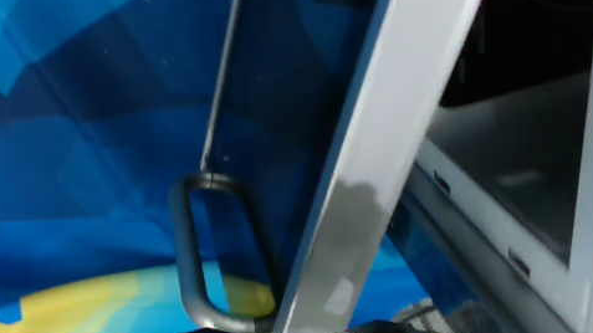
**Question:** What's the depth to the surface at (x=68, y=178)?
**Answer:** ~45.5 cm

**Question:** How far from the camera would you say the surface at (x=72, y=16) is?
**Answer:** ~39.9 cm

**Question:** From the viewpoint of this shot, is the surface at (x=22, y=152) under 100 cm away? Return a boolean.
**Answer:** True

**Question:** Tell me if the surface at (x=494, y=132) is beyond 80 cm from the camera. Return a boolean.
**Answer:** False

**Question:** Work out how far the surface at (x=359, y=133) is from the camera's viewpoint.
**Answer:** ~21.4 cm

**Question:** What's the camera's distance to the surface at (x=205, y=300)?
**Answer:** ~32.0 cm

